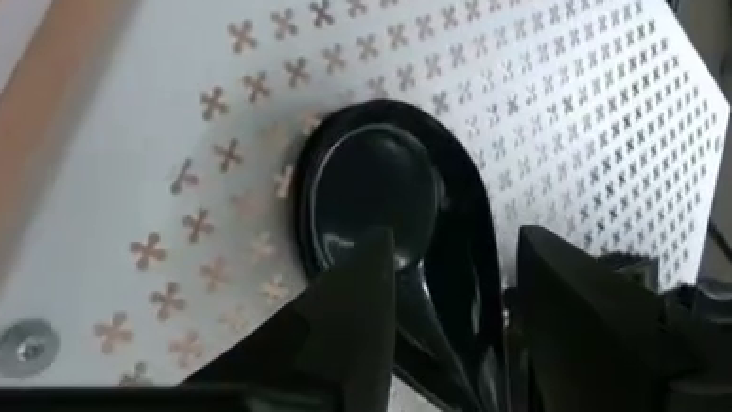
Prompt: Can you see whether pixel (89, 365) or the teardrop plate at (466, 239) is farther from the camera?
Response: The teardrop plate at (466, 239).

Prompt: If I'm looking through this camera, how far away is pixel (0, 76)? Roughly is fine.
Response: 0.24 m.

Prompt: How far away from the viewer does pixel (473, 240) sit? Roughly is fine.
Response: 0.16 m.

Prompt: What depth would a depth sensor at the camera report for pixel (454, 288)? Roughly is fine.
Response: 0.16 m.

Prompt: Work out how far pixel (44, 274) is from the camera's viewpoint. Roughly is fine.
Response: 0.11 m.

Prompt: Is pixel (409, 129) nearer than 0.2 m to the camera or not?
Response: Yes.

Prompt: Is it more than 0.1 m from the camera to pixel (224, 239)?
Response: Yes.

